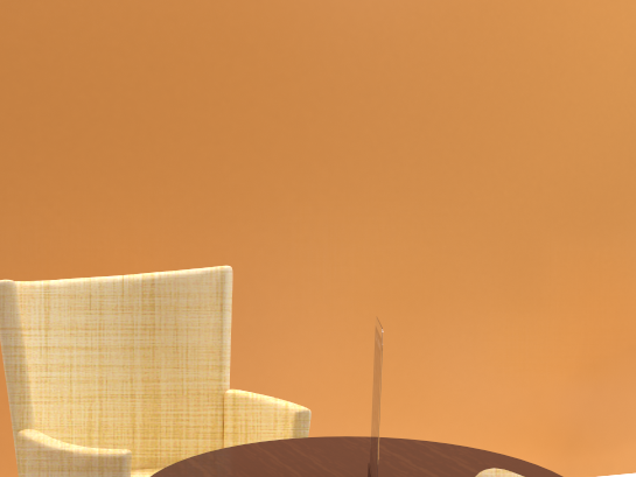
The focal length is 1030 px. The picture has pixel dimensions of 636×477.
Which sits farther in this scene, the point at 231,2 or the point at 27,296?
the point at 231,2

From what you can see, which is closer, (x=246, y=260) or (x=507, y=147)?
(x=246, y=260)

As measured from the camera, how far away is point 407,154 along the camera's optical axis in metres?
3.72

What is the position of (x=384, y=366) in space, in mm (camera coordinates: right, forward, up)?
(242, 3748, -468)

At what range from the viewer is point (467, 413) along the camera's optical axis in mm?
3872

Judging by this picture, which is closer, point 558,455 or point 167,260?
point 167,260

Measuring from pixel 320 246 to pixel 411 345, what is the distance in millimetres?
514

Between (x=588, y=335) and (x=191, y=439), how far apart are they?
1822 mm

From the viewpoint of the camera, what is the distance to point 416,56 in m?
3.70

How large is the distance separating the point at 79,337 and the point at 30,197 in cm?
72

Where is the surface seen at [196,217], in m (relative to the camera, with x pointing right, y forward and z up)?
(-0.40, 3.49, 0.07)

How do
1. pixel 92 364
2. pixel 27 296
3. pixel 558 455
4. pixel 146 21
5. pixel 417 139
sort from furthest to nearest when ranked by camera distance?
pixel 558 455 → pixel 417 139 → pixel 146 21 → pixel 92 364 → pixel 27 296

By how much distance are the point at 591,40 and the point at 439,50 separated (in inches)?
25.5

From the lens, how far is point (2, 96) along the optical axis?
327 centimetres

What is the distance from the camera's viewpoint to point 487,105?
3.80 metres

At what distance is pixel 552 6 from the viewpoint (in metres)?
3.86

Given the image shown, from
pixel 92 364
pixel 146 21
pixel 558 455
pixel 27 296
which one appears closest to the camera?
pixel 27 296

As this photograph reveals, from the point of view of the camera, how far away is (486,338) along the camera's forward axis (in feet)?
12.7

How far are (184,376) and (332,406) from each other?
0.92m

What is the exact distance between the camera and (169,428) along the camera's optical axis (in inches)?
114

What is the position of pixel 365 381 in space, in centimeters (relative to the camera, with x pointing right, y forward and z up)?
(17, 373, -52)

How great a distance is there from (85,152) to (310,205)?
76 cm

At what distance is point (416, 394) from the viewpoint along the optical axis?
149 inches
